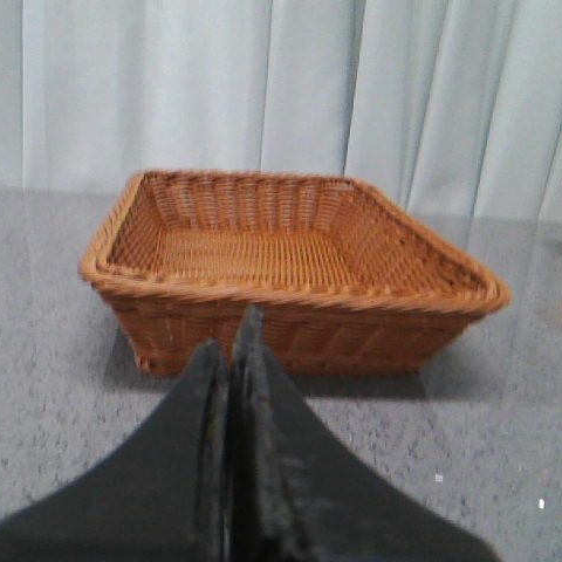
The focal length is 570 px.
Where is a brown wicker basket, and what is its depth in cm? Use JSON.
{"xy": [295, 294], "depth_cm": 29.4}
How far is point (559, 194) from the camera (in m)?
0.810
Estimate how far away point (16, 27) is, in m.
0.710
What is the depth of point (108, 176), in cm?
77.8
